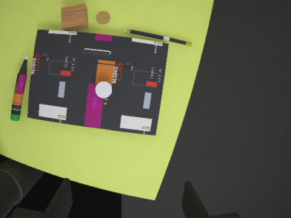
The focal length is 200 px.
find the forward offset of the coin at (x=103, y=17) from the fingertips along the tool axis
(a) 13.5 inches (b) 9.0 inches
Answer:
b
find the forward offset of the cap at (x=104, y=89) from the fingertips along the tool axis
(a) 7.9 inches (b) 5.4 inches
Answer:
a
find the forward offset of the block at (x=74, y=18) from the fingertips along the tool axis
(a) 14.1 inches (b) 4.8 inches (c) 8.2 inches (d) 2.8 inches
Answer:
c
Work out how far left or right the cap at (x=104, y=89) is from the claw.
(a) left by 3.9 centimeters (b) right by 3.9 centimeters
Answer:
a
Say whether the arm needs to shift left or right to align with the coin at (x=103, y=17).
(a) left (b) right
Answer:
a
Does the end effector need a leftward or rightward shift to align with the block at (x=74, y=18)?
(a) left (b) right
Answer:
a
